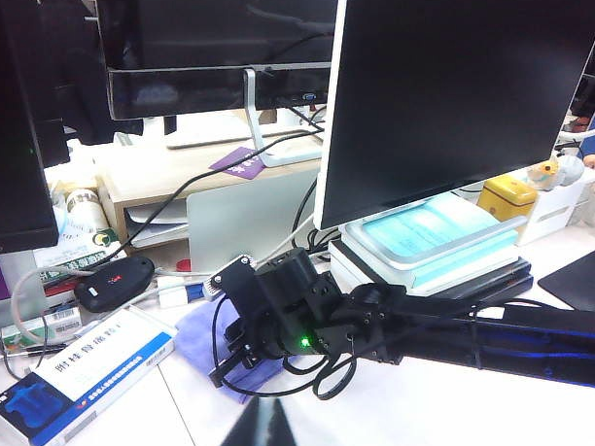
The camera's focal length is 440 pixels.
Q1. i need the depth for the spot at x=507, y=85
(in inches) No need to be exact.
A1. About 24 in.

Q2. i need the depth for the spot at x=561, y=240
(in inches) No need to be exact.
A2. About 37 in.

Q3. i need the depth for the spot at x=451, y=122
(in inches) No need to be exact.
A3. About 23 in.

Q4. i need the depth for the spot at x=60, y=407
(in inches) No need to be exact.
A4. About 20 in.

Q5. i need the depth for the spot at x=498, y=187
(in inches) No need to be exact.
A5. About 32 in.

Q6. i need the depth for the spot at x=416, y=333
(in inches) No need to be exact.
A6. About 15 in.

